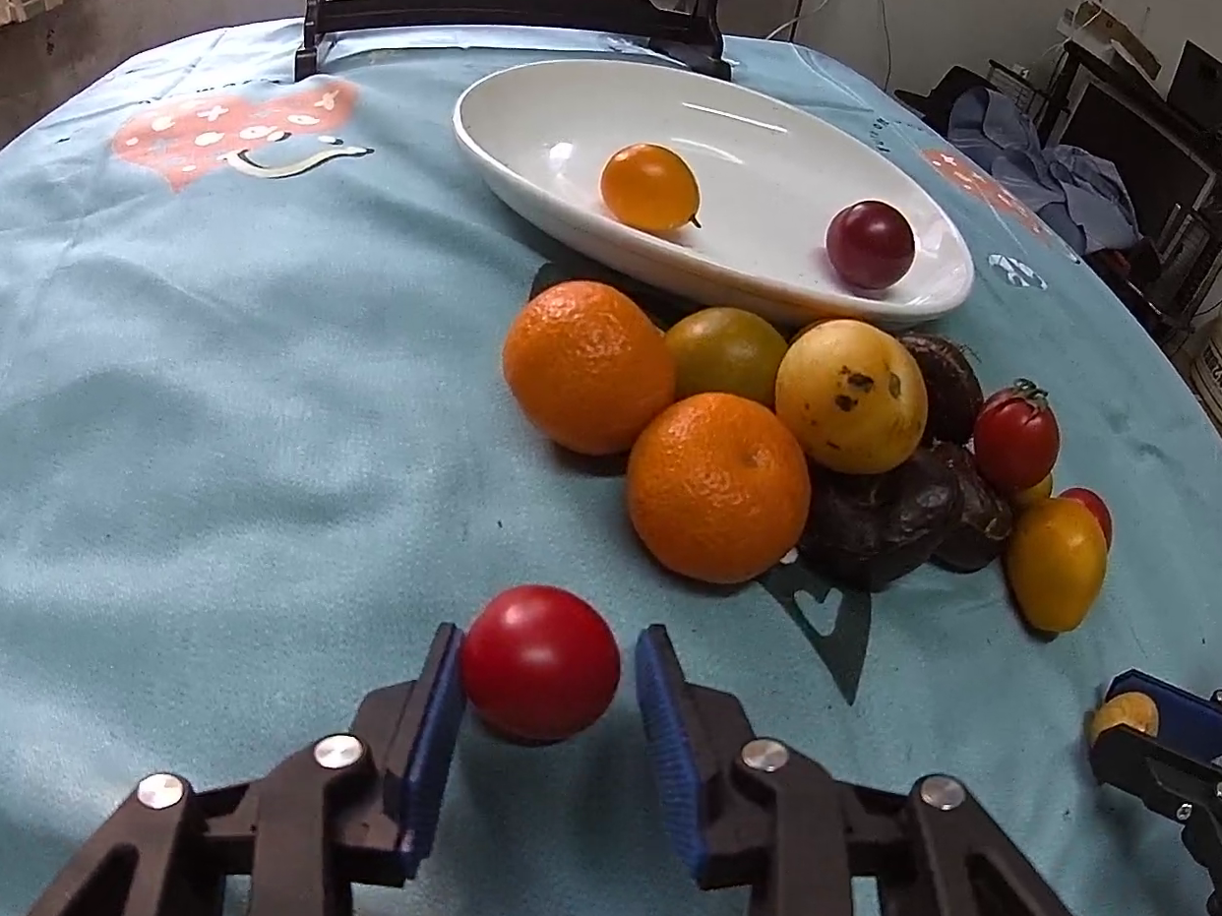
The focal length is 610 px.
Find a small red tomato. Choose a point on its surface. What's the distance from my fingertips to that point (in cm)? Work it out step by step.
Where the fingertips would meet: at (548, 643), depth ≈ 13.1 cm
Small red tomato: at (540, 658), depth ≈ 10.4 cm
Ahead = object depth − fingertip depth = 10.4 − 13.1 = -2.7 cm
Right of the fingertips ≈ -0.1 cm
Down from the fingertips ≈ -0.4 cm
Distance = √(ahead² + right² + down²) = √((-2.7)² + (-0.1)² + (-0.4)²) = 2.7 cm
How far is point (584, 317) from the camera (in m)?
0.14
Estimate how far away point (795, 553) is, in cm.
15.1
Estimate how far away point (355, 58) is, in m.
0.38
